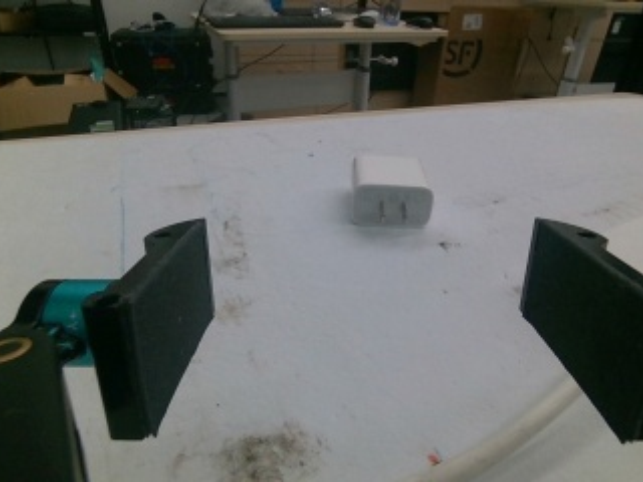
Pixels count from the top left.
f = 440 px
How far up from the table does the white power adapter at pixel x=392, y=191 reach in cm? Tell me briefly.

Its top is 3.0 cm up.

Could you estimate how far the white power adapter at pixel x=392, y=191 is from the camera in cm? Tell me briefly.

Close to 24.8 cm.

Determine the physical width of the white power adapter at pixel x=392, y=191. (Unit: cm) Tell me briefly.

Roughly 4.4 cm.

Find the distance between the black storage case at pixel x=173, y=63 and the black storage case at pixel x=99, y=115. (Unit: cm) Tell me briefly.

About 124.9 cm apart.

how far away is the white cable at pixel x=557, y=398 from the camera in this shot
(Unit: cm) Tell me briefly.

Roughly 14.7 cm.

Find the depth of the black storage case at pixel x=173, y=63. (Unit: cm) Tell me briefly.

Around 259.4 cm.

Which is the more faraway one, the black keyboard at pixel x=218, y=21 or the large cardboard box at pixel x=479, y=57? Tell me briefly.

Farther: the large cardboard box

